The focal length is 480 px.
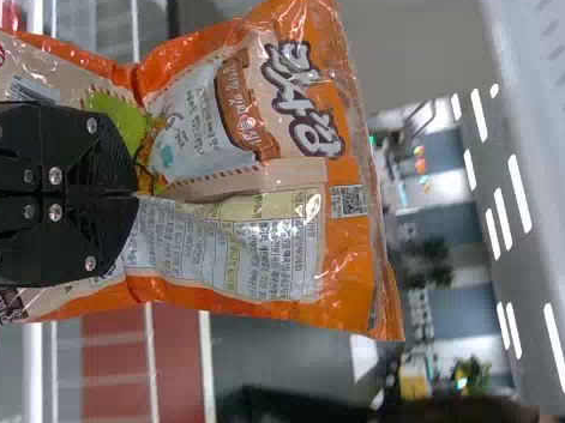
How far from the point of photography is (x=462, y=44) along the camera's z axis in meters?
1.716

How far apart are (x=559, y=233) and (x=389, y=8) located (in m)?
1.432

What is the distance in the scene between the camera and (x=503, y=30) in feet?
0.897

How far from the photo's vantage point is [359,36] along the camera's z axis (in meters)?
1.616

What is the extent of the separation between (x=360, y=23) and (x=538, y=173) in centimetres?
143.3

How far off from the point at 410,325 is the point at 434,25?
1156.9cm

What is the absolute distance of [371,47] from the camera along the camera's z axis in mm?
1687

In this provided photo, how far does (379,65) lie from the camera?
1.811 meters

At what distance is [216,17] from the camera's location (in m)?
1.310

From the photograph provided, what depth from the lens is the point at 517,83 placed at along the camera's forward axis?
0.267 metres

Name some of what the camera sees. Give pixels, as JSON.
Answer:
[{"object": "orange bag", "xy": [265, 147]}]

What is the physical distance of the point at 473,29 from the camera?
5.350 feet

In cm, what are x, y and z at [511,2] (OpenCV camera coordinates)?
(13.9, -12.7, 27.5)

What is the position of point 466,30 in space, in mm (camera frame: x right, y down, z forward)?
(654, -648, 1636)
